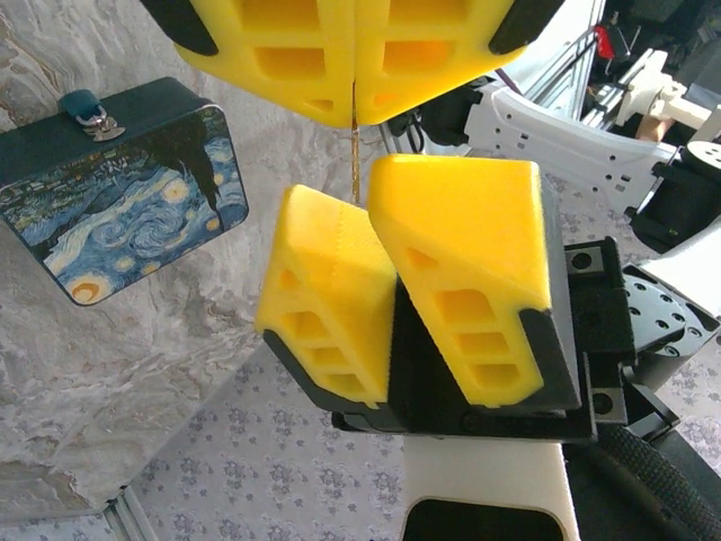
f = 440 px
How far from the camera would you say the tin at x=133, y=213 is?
The tin at x=133, y=213 sits 14 in from the camera.

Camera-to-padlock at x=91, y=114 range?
The padlock at x=91, y=114 lies at roughly 13 in from the camera.

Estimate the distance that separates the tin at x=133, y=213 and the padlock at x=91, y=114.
The segment joining the tin at x=133, y=213 and the padlock at x=91, y=114 has a length of 3 in.

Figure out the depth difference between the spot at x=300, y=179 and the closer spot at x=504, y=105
Relative to the camera, the spot at x=300, y=179 is deeper than the spot at x=504, y=105 by 4 in.

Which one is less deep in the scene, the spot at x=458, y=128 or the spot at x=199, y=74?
Comparing the spot at x=458, y=128 and the spot at x=199, y=74, the smaller distance from the camera belongs to the spot at x=199, y=74.

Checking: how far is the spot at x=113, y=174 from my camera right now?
The camera's distance to the spot at x=113, y=174 comes out to 13 in.

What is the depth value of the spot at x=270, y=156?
Along the camera's viewing axis, the spot at x=270, y=156 is 20 in out.

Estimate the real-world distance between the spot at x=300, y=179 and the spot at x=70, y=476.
Between the spot at x=300, y=179 and the spot at x=70, y=476, the distance is 20 in.

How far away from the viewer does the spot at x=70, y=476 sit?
Relative to the camera, the spot at x=70, y=476 sits at a depth of 23 in.

